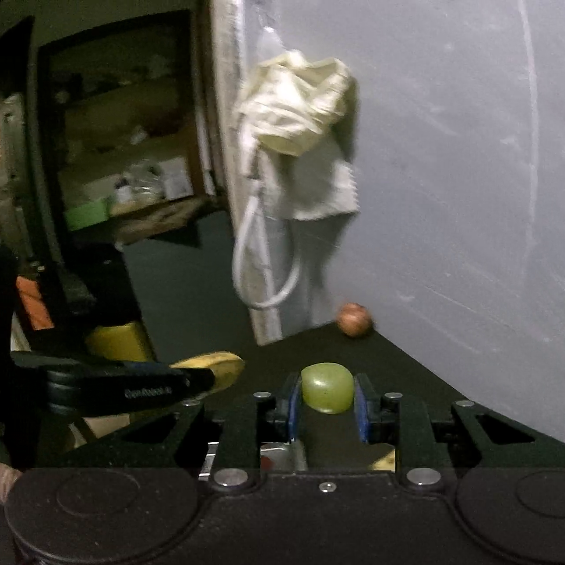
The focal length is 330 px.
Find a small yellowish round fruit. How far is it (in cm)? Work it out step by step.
Position in the image: (327, 384)
Edge pixels: (327, 362), (327, 413)
Size in pixels = 413 - 362 = 51 px
Physical size ≈ 2.2 cm
Depth = focal length · physical size / size in pixels = 330 · 2.2 / 51 = 14.2 cm
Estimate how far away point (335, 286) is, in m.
0.76
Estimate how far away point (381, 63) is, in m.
0.40
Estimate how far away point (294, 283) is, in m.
0.81
